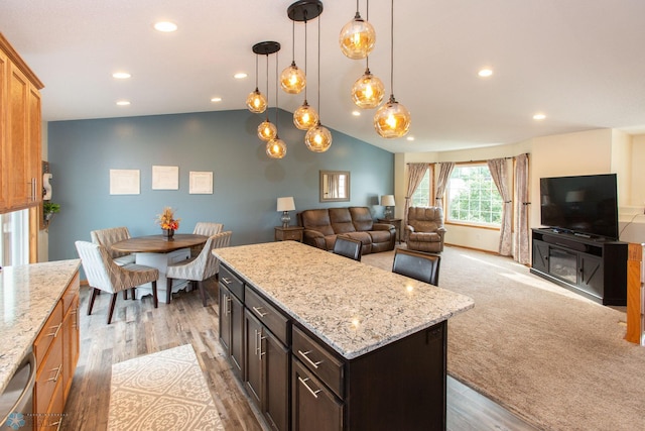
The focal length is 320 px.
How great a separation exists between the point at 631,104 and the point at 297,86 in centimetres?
418

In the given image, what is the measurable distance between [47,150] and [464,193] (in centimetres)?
816

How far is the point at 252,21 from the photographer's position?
8.31 feet

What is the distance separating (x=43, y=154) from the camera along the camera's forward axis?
447 cm

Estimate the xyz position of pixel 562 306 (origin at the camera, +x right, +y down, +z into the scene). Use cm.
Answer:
(299, 113, 396)

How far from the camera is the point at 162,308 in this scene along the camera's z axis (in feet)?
13.2

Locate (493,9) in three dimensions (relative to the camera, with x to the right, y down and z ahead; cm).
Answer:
(132, -159, 246)

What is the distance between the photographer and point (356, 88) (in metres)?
2.03

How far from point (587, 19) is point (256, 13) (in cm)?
252

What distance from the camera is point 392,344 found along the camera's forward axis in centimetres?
135

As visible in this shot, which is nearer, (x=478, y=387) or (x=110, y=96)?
(x=478, y=387)

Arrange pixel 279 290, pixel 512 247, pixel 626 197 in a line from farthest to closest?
pixel 512 247
pixel 626 197
pixel 279 290

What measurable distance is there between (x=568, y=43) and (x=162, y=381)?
4408mm

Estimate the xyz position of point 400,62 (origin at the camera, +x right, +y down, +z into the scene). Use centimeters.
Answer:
(86, -169, 352)

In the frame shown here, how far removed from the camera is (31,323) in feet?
4.64

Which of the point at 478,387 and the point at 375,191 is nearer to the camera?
the point at 478,387

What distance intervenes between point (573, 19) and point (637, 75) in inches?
55.1

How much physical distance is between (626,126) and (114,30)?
6.33 meters

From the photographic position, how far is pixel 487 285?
484 centimetres

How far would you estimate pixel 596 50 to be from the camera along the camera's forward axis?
284 centimetres

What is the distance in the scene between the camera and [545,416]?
6.77 ft

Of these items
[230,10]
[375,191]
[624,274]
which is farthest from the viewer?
[375,191]

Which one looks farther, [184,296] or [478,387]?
[184,296]
